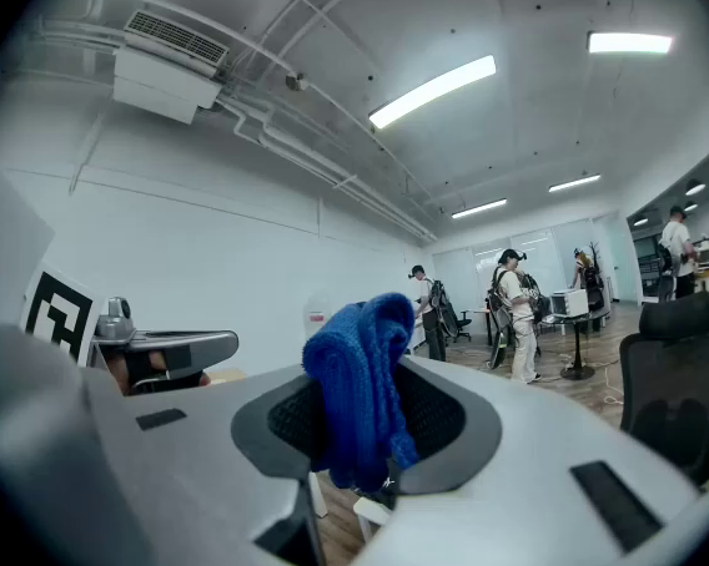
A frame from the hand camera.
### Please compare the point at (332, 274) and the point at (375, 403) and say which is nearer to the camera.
point at (375, 403)

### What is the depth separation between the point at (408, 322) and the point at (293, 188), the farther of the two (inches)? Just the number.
85.4

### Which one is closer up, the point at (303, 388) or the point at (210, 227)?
point at (303, 388)

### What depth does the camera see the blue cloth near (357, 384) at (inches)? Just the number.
3.0

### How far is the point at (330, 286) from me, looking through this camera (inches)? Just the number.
97.4

